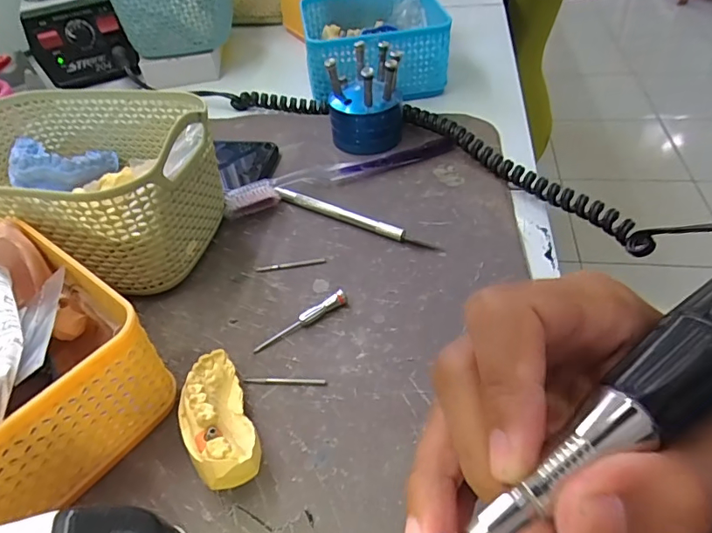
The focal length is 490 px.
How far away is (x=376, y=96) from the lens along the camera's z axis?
1.279 feet

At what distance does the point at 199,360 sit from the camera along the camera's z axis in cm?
23.3

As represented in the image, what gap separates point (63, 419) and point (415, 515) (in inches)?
5.63

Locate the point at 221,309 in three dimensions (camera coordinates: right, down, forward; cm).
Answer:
(-8.0, 2.5, 28.8)

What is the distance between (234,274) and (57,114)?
0.176 metres

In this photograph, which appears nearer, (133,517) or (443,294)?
(133,517)

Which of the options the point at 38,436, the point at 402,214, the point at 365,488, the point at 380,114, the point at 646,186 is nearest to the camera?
the point at 38,436

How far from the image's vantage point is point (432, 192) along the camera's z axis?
1.167 feet

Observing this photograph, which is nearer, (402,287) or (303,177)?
(402,287)

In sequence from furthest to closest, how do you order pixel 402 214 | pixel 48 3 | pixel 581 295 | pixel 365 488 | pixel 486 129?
1. pixel 48 3
2. pixel 486 129
3. pixel 402 214
4. pixel 365 488
5. pixel 581 295

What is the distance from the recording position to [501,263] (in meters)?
0.300

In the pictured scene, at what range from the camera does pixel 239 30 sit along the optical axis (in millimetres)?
643

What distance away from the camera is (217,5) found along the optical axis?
486mm

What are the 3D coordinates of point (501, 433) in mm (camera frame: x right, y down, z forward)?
(36, 41, 122)

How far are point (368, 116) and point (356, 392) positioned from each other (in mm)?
222

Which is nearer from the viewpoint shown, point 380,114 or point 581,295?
point 581,295

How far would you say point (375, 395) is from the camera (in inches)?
9.48

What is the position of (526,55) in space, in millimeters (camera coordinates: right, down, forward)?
(352, -437, 1025)

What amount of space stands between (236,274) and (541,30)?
0.952 metres

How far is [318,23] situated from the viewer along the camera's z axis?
51.8 centimetres

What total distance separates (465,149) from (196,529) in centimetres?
30.5

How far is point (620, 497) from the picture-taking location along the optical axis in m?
0.111

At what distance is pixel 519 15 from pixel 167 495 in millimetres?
1005
